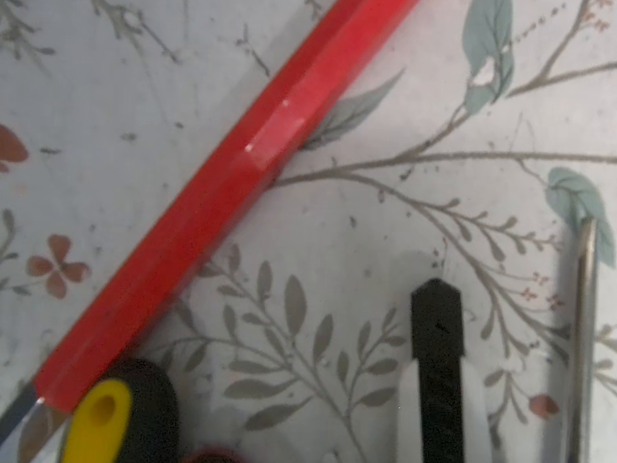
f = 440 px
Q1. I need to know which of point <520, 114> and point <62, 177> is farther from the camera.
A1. Point <62, 177>

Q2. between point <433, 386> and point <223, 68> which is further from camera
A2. Point <223, 68>

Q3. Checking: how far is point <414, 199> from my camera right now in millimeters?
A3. 93 mm

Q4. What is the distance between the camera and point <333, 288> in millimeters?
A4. 98 mm

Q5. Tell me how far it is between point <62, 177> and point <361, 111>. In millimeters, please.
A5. 64 mm

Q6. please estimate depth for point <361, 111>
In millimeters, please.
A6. 96 mm

